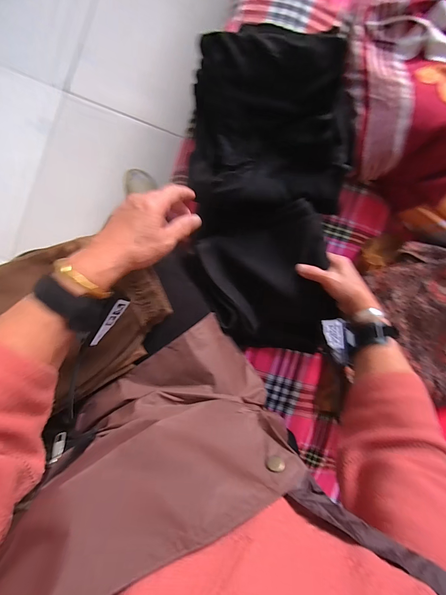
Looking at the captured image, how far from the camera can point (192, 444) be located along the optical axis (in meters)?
0.266

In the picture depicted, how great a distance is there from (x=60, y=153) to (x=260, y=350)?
2.974ft

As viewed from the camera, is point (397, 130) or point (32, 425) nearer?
point (32, 425)

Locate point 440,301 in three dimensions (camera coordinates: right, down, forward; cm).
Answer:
(38.7, 0.8, 50.8)

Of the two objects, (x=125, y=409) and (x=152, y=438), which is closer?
(x=152, y=438)

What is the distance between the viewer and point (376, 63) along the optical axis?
1.462 feet

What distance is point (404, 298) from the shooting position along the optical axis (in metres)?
0.508

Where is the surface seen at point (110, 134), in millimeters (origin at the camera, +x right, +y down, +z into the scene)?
(-373, -538, 942)

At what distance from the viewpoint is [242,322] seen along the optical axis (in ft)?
1.492

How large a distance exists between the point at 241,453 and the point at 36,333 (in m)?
0.212

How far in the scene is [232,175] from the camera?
0.433 meters

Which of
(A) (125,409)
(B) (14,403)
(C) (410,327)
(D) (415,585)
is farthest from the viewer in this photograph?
(C) (410,327)

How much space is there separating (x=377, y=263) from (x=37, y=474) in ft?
1.871

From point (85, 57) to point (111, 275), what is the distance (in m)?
1.058

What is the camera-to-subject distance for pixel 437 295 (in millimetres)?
513

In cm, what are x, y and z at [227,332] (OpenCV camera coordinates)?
(0.7, 5.7, 46.5)

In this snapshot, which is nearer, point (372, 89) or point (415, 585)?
point (415, 585)

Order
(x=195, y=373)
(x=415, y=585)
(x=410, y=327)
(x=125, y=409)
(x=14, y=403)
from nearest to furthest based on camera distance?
(x=415, y=585), (x=14, y=403), (x=125, y=409), (x=195, y=373), (x=410, y=327)

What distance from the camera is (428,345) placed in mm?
531

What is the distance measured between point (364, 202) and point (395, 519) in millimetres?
483

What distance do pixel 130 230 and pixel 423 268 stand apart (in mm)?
495

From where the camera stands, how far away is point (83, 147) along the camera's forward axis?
93.5cm

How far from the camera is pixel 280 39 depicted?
1.297 feet
